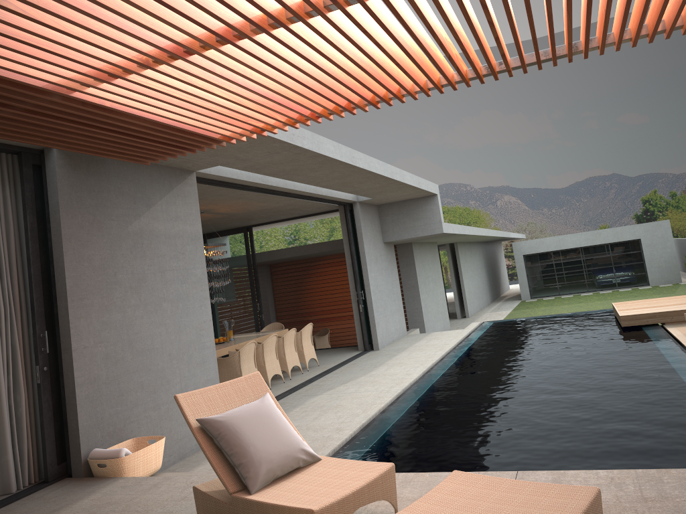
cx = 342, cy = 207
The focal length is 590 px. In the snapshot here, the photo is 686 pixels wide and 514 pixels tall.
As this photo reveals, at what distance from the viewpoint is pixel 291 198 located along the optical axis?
36.7ft

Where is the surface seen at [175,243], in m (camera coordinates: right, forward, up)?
(-1.94, 6.88, -0.42)

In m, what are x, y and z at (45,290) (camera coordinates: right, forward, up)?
(-2.70, 5.37, -0.75)

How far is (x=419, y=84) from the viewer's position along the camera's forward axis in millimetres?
4561

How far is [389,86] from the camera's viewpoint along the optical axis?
181 inches

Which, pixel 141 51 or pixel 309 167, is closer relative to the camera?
pixel 141 51

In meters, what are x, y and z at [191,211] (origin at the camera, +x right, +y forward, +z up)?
(-1.86, 7.29, -0.06)

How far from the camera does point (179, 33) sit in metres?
3.21

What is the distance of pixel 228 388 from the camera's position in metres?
3.96

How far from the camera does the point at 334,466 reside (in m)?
3.59

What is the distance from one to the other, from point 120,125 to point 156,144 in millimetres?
713

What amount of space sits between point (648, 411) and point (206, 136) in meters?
4.94

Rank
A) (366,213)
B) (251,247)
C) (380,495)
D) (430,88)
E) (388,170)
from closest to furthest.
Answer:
1. (380,495)
2. (430,88)
3. (388,170)
4. (366,213)
5. (251,247)

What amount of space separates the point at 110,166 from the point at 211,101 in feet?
7.77

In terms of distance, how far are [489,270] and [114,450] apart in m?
27.1

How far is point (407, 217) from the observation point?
14172 millimetres

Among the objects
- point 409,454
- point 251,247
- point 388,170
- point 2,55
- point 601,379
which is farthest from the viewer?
point 251,247

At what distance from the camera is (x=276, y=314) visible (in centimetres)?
1871

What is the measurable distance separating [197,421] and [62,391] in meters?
2.38

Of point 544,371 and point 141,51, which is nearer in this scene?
point 141,51

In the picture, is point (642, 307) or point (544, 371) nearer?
point (544, 371)

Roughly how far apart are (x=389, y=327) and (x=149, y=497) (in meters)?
9.68

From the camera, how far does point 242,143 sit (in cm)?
642
